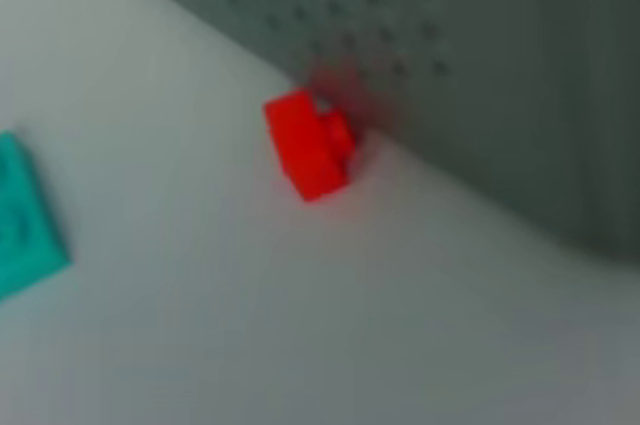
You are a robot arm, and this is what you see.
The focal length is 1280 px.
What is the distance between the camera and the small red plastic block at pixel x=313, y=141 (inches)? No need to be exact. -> The estimated depth of the small red plastic block at pixel x=313, y=141 from the camera is 10 in.
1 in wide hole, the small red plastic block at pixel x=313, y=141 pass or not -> yes
